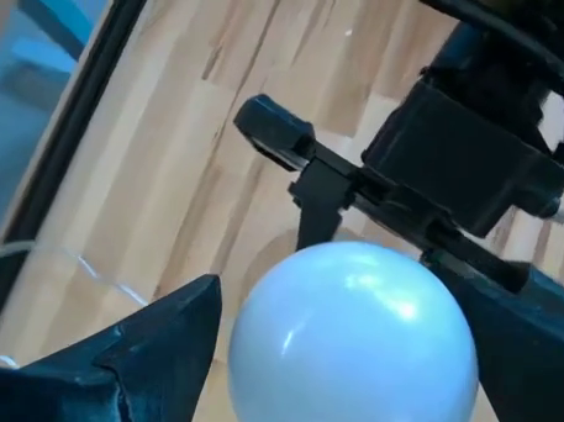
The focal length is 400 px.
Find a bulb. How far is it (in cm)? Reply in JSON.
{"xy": [353, 370], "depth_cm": 8.1}
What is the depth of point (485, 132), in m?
0.137
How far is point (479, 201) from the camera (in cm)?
14.3
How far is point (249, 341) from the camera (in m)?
0.090
